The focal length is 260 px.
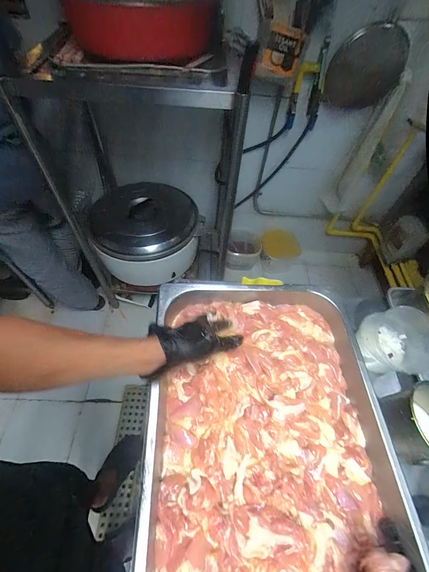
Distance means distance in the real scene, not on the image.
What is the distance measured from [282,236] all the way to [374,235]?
1.699 feet

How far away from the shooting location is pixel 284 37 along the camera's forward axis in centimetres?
73.9

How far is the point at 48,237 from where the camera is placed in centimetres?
111.6

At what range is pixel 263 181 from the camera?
1.317 m

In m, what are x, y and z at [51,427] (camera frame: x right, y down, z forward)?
(-0.689, 0.600, 1.111)

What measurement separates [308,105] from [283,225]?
0.641 metres

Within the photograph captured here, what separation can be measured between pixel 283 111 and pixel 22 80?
87.1 cm

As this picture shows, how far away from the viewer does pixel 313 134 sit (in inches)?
42.83

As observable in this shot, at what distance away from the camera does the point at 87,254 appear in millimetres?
1093

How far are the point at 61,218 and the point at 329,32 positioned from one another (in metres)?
1.107

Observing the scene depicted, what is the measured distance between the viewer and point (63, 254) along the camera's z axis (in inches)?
47.35

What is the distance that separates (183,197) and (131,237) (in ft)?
1.010

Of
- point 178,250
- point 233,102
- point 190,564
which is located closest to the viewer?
point 190,564

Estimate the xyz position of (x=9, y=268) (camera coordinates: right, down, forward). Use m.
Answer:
(-0.788, -0.066, 1.008)

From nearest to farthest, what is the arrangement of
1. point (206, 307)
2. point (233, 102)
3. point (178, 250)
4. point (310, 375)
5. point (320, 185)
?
point (310, 375) < point (206, 307) < point (233, 102) < point (178, 250) < point (320, 185)

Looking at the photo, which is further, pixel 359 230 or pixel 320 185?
pixel 359 230

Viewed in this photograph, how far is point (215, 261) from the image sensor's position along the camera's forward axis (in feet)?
4.403

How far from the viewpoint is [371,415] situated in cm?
39.4

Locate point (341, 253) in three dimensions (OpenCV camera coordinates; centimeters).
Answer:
(78.8, -20.0, 162.4)

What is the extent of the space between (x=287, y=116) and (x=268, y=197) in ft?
1.271

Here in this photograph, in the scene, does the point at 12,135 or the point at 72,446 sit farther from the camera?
the point at 72,446

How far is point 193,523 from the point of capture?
314 mm
